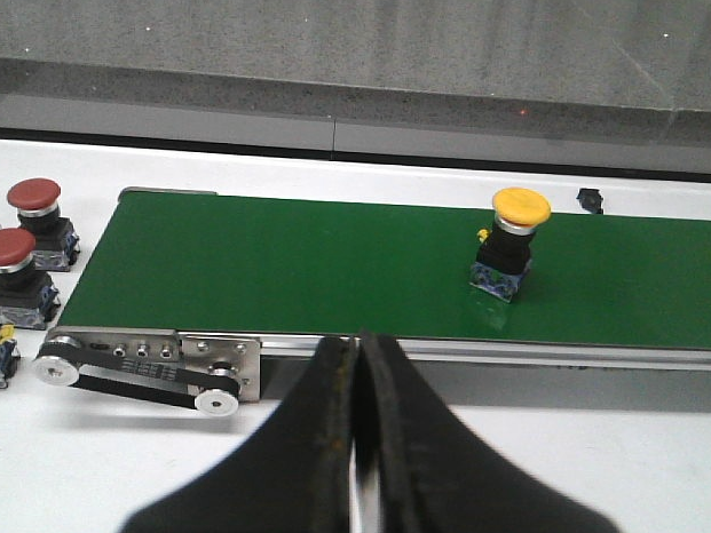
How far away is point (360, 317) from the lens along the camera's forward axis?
380 millimetres

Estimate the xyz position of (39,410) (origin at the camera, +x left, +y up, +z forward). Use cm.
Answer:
(21.2, -9.6, 38.6)

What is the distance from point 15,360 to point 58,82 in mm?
325

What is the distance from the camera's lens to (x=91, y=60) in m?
0.58

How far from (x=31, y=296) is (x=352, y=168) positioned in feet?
1.15

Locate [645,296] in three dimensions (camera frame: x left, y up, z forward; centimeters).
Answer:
(-21.3, -2.2, 41.7)

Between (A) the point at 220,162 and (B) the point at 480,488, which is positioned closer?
(B) the point at 480,488

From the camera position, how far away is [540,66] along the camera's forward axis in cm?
67.6

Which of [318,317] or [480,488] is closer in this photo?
[480,488]

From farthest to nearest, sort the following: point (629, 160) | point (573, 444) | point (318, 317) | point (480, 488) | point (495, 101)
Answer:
point (629, 160) > point (495, 101) > point (573, 444) > point (318, 317) > point (480, 488)

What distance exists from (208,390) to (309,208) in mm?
174

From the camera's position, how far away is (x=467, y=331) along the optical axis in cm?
37.9

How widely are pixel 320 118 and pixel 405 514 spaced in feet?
1.92

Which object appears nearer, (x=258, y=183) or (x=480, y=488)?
(x=480, y=488)

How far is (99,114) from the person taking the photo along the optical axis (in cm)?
61.7

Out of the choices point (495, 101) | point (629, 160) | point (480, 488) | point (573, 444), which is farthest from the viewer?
point (629, 160)

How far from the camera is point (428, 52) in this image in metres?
0.68

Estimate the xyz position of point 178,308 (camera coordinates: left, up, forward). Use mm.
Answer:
(117, -27, 373)

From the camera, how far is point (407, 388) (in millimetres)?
95

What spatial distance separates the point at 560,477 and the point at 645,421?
3.49 inches

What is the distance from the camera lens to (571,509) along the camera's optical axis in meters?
0.06

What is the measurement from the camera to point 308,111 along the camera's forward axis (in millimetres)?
610

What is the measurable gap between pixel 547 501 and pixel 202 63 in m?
0.61
